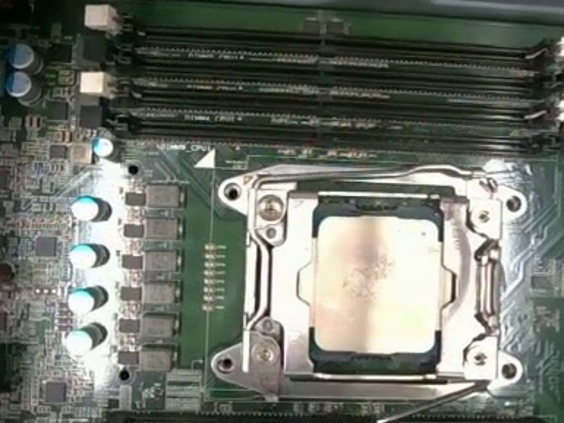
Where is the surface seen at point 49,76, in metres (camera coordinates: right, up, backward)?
(-0.076, 0.044, -0.193)

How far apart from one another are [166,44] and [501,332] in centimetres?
14.7

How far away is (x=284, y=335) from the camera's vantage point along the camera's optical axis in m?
0.185

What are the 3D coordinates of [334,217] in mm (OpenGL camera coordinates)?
(17, -2, -186)

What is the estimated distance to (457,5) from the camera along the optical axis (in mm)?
190

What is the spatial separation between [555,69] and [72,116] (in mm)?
159

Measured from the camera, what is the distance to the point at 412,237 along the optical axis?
186mm

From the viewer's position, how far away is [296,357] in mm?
185

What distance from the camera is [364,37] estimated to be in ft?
0.632

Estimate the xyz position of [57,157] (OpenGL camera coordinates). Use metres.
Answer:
(-0.073, 0.018, -0.191)

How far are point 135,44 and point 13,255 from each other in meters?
0.079

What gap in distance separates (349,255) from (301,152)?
3.8cm

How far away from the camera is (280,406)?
0.190 m

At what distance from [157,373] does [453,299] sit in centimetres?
10.0

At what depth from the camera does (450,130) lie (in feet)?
0.636

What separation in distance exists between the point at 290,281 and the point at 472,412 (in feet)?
0.252

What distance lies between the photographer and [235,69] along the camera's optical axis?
0.192 metres

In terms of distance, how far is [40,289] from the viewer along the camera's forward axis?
190 mm
